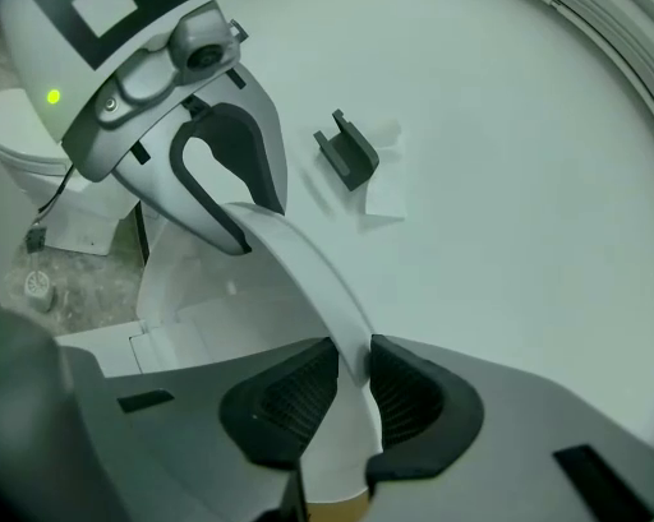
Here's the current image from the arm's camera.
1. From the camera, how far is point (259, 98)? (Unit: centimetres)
9.9 centimetres
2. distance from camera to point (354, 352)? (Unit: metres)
0.109 metres
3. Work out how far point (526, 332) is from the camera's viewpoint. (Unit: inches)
13.6 inches
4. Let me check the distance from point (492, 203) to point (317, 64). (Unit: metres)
0.740 metres
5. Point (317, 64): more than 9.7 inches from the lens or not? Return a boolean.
true
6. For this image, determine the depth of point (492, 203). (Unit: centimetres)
36.6 centimetres
